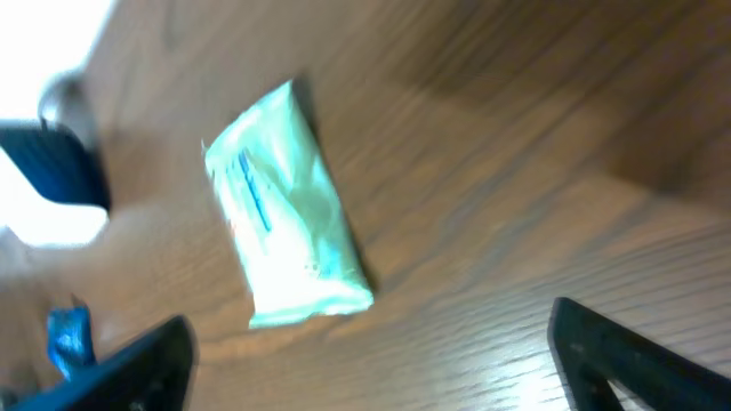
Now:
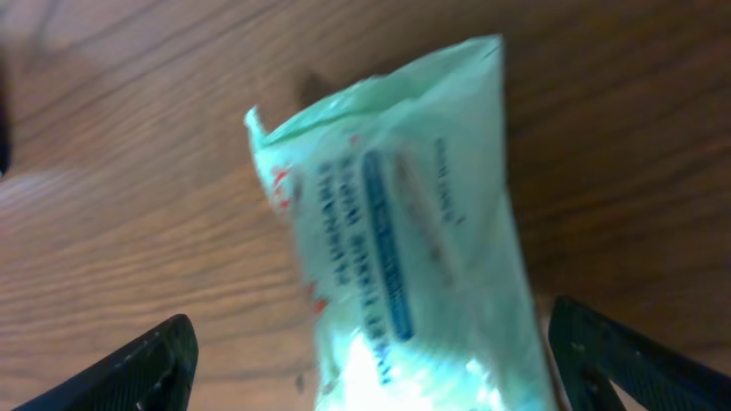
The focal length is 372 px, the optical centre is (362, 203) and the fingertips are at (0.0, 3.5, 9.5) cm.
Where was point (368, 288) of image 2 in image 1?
[250, 211]
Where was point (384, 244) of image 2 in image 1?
[252, 188]
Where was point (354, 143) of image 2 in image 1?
[233, 144]
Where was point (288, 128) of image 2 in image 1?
[214, 145]
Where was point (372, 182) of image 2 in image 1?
[242, 160]
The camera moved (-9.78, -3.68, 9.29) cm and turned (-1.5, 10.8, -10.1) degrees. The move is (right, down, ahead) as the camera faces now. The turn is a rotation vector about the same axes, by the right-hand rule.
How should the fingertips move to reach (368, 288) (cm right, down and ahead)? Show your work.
In image 1: (250, 211)
Lens distortion: small
Corrected for the turn = (250, 211) rotated by (1.5, -10.8, 10.1) degrees = (169, 174)
Shift in x = 169 - 368 = -199 px
Pixels from centre = 169 - 362 = -193 px
Depth = (focal length * move right - pixels from centre * move ahead) / shift = (372 * (-9.78) - (-193) * 9.29) / (-199) = (-3638.16 - (-1792.97)) / (-199) = -1845.19 / (-199) = 9.3 cm
Right of the camera = (x - centre x) * depth / focal length = (368 - 362) * 9.3 / 372 = 0.2 cm
Down from the camera = (y - centre y) * depth / focal length = (288 - 203) * 9.3 / 372 = 2.1 cm
From the fingertips = (right, down, depth) - fingertips = (0.2, 2.1, 9.3) - (0.0, 3.5, 9.5) = (0.2, -1.4, -0.2) cm
Between the fingers? maybe
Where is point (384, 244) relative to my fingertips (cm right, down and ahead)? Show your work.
In image 1: (252, 188)
Lens distortion: small
Corrected for the turn = (252, 188) rotated by (1.5, -10.8, 10.1) degrees = (176, 150)
Shift in x = 176 - 384 = -208 px
Pixels from centre = 176 - 362 = -186 px
Depth = (focal length * move right - pixels from centre * move ahead) / shift = (372 * (-9.78) - (-186) * 9.29) / (-208) = (-3638.16 - (-1727.94)) / (-208) = -1910.22 / (-208) = 9.2 cm
Right of the camera = (x - centre x) * depth / focal length = (384 - 362) * 9.2 / 372 = 0.5 cm
Down from the camera = (y - centre y) * depth / focal length = (244 - 203) * 9.2 / 372 = 1.0 cm
From the fingertips = (right, down, depth) - fingertips = (0.5, 1.0, 9.2) - (0.0, 3.5, 9.5) = (0.5, -2.5, -0.3) cm
Between the fingers? no
